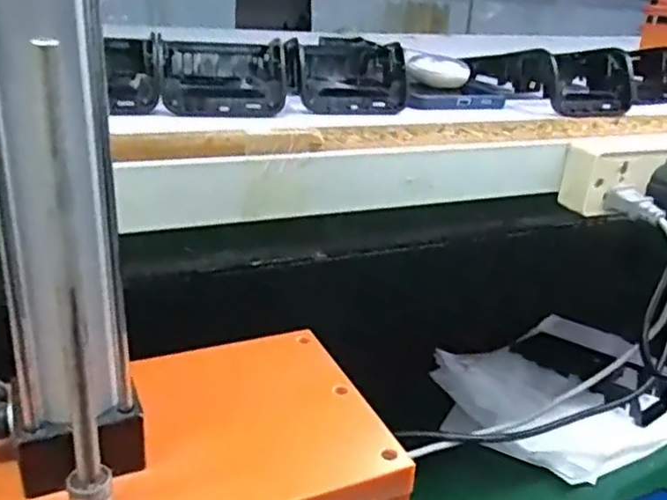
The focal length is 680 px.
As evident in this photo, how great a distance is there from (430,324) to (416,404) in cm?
19.0

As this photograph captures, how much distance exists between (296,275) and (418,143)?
1.013 meters

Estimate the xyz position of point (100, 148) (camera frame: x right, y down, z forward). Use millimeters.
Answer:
(-78, -34, 232)

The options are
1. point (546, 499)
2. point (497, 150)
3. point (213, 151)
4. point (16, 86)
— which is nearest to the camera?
point (16, 86)

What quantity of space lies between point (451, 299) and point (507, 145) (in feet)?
3.638

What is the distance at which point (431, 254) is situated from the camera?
1.538 m

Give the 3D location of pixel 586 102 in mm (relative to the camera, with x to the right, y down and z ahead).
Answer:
(197, -115, 517)

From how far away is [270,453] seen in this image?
0.974 feet

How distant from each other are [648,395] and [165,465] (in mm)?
781

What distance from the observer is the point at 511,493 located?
82.5cm

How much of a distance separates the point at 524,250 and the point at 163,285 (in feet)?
2.644

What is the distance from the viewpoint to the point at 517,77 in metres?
0.544

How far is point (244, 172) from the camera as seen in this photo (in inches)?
15.89

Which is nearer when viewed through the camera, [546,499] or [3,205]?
[3,205]

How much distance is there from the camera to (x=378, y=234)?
1490 mm

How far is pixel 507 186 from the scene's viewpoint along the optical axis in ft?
1.638

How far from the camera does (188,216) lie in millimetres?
398

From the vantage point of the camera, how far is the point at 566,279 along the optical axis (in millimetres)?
1525

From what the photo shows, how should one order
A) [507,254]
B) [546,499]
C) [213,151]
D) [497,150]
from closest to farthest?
1. [213,151]
2. [497,150]
3. [546,499]
4. [507,254]

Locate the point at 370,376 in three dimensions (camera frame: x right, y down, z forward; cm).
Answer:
(8.6, 29.2, 155.9)

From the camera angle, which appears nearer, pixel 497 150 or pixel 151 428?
pixel 151 428

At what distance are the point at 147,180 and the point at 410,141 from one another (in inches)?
6.92

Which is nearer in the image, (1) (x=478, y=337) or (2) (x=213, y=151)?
(2) (x=213, y=151)
